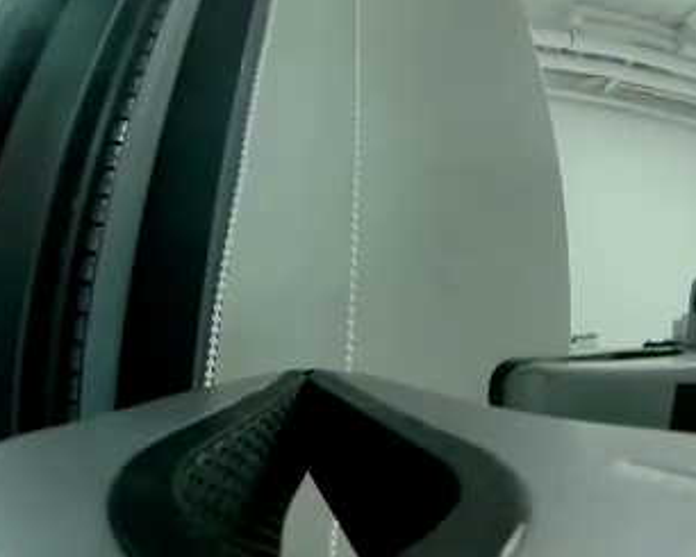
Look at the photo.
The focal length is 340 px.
farther from lens, the surface at x=280, y=135 or the surface at x=67, y=103: the surface at x=280, y=135
camera proximity the surface at x=537, y=17 vs the surface at x=262, y=7: the surface at x=262, y=7
measured distance the surface at x=278, y=208 to the surface at x=280, y=135: 0.054 m
the surface at x=55, y=119 camera depth: 0.134 m
